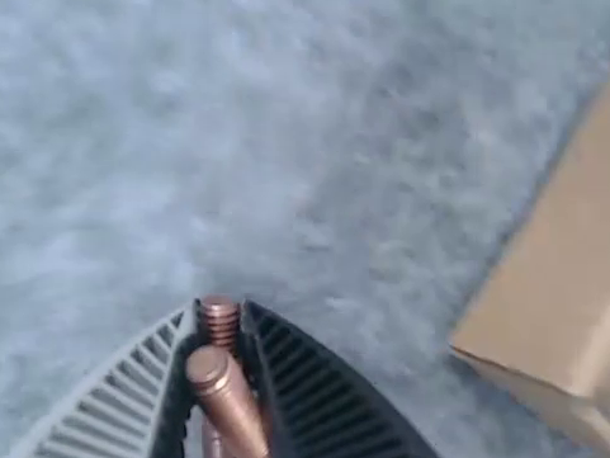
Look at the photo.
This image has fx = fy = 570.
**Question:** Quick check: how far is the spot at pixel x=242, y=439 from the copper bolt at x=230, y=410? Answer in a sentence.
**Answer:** A straight line from the spot at pixel x=242, y=439 to the copper bolt at x=230, y=410 would be 7 mm long.

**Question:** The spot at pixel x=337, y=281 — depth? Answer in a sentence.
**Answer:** The depth of the spot at pixel x=337, y=281 is 131 mm.

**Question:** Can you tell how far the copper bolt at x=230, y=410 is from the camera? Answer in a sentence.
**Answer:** The camera depth at the copper bolt at x=230, y=410 is 105 mm.

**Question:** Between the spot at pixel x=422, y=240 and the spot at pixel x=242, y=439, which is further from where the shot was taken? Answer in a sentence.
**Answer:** Of the spot at pixel x=242, y=439 and the spot at pixel x=422, y=240, the more distant from the viewpoint is the spot at pixel x=422, y=240.

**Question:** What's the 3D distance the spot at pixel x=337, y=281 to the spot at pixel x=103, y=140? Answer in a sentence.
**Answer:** The real-world distance between the spot at pixel x=337, y=281 and the spot at pixel x=103, y=140 is approximately 60 mm.

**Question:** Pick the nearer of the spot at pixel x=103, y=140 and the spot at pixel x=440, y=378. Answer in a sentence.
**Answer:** Of the spot at pixel x=103, y=140 and the spot at pixel x=440, y=378, the shallower in depth is the spot at pixel x=103, y=140.

